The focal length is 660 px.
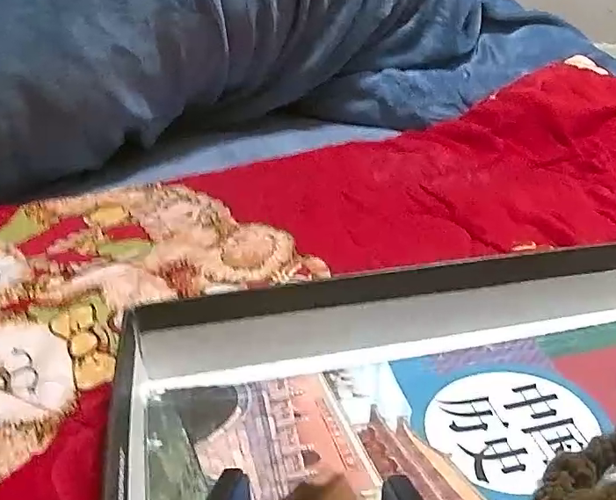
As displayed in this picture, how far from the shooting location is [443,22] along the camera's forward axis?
794mm

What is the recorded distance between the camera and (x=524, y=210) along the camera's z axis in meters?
0.463

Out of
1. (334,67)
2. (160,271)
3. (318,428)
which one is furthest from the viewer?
(334,67)

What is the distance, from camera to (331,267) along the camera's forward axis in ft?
1.309

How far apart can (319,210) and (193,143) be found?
27.6 cm

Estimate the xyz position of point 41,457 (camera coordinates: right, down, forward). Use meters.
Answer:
(-0.111, 0.083, 0.246)

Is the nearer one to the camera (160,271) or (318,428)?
(318,428)

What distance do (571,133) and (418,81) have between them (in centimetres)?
21.3

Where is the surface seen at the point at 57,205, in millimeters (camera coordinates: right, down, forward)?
(-198, -39, 495)

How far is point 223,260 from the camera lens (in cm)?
40.5

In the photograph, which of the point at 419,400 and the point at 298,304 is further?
the point at 298,304

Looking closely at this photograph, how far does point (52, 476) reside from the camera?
0.235 meters

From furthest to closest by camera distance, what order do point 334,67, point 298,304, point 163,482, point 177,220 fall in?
point 334,67 > point 177,220 > point 298,304 > point 163,482

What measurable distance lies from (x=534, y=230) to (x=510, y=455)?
23.9 centimetres

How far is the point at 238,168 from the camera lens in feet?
1.875

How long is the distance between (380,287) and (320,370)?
0.158ft

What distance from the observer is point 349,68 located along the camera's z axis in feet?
2.513

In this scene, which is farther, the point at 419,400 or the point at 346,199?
the point at 346,199

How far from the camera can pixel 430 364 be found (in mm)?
283

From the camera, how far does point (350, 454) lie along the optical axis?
234 mm

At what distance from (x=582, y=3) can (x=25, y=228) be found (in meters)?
1.180

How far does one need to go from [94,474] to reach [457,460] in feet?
0.461

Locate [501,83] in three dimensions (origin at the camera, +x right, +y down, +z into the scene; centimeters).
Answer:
(21.7, -19.3, 70.9)
